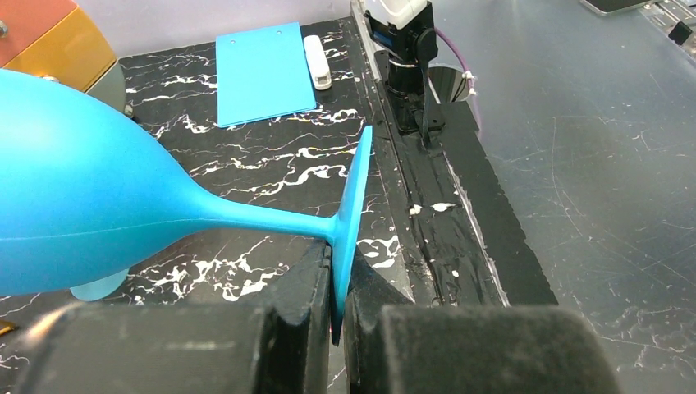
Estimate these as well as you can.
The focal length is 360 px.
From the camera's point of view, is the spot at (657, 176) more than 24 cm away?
yes

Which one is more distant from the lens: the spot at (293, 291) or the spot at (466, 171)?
the spot at (466, 171)

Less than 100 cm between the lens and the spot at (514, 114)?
yes

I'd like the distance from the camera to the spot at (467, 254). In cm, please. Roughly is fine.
42 cm

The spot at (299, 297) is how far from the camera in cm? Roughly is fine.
8 cm

